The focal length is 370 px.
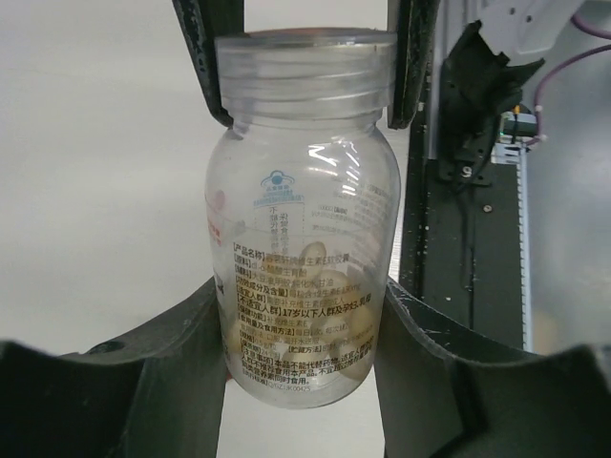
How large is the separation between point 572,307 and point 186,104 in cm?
56.9

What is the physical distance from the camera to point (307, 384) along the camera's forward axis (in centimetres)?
10.7

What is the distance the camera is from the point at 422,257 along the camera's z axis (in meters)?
0.46

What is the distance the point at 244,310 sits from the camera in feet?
0.32

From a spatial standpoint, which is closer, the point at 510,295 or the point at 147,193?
the point at 510,295

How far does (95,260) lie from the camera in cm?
46.9

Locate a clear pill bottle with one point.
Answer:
(305, 219)

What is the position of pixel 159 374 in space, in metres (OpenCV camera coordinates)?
(-0.029, 0.028, 0.073)

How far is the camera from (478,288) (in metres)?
0.45

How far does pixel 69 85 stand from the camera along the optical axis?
1.810ft

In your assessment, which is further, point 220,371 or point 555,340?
point 555,340

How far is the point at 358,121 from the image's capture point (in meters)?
0.08

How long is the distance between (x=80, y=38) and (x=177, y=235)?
374mm

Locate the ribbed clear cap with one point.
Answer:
(303, 67)

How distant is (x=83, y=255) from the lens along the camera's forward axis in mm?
471

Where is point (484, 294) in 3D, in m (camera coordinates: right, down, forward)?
(0.210, 0.075, 0.443)

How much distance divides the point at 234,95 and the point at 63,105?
0.60 m

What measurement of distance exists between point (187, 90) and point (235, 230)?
52.5cm

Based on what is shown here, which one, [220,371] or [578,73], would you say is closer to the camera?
[220,371]
